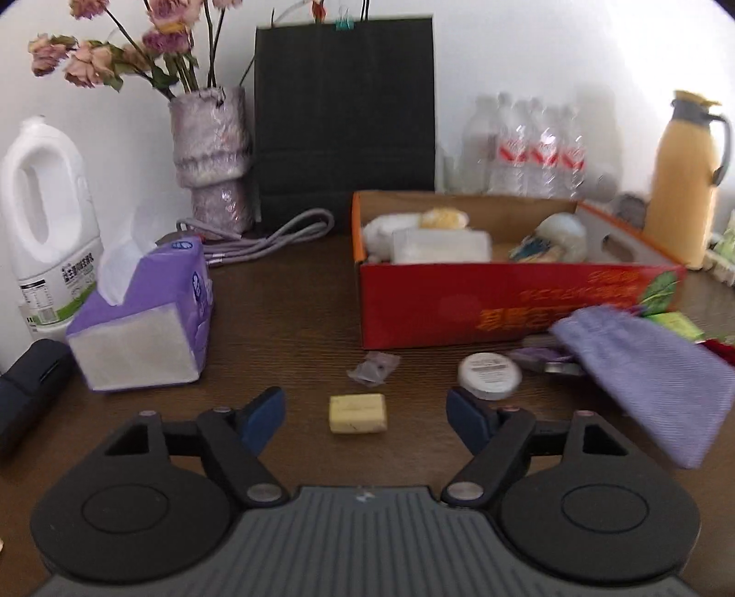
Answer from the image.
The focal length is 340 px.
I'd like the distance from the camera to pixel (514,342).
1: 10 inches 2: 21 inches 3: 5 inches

1

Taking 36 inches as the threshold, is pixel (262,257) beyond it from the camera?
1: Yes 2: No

2

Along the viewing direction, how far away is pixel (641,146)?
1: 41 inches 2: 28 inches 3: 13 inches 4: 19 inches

4

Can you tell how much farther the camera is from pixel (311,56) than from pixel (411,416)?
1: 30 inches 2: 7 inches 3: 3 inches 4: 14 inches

2

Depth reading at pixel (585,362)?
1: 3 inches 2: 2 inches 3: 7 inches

3

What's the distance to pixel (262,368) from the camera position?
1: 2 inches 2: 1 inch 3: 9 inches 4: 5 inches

3

